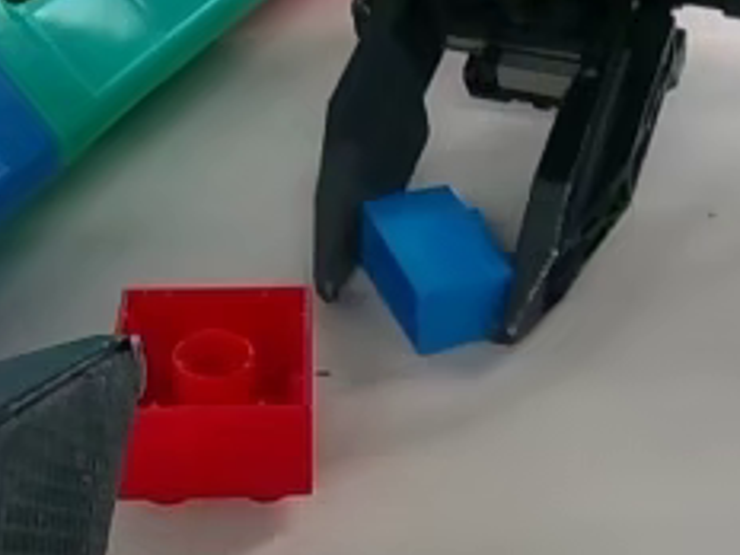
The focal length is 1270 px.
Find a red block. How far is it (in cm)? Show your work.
Location: (228, 406)
Opposite edges: (215, 288), (215, 499)
Span in the image = 499 - 288 = 211 px
Real span ≈ 3.3 cm
Depth = focal length × real span / span in the image = 1270 × 3.3 / 211 = 19.9 cm
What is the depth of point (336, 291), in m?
0.243
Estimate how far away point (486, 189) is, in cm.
27.4
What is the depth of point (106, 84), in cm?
24.1
